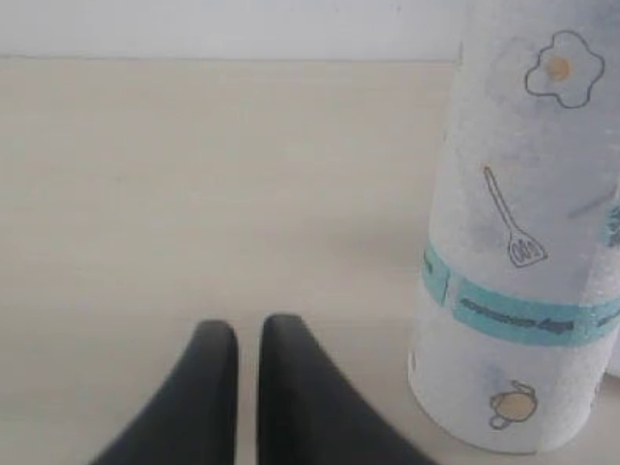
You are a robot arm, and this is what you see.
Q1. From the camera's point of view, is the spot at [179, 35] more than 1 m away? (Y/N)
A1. N

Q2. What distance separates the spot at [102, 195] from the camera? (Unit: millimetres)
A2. 481 mm

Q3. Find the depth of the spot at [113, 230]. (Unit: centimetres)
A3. 45.1 cm

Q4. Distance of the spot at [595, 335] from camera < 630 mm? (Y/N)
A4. Y

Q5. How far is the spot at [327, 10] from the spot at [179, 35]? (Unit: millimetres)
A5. 129 mm

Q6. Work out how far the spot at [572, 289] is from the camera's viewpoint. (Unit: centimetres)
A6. 29.1 cm

